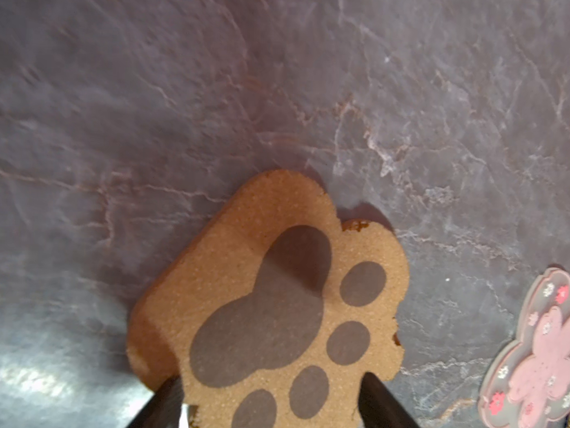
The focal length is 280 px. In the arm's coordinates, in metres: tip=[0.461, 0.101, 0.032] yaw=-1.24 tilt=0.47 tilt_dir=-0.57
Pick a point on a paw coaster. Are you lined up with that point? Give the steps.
Paw coaster: at (266, 317)
Where the gripper would land: (253, 364)
Error right in the image ≈ 0.006 m
Error up in the image ≈ 0.017 m
Image right, in the arm's axes = (cos(yaw), sin(yaw)) = (cos(-1.24), sin(-1.24)) = (0.325, -0.946)
Image up, in the arm's axes = (-sin(yaw), cos(yaw)) = (0.946, 0.325)
Move = error right * image right + error up * image up = 0.006 * (0.325, -0.946) + 0.017 * (0.946, 0.325) = (0.018, 0.000) m
Goal = tip + move = (0.461, 0.101) + (0.018, 0.000) = (0.479, 0.101) m
Distance to move = sqrt(0.018^2 + 0.000^2) = 0.018 m
Lined up (within 0.02 m)? 0.018 < 0.02, so yes
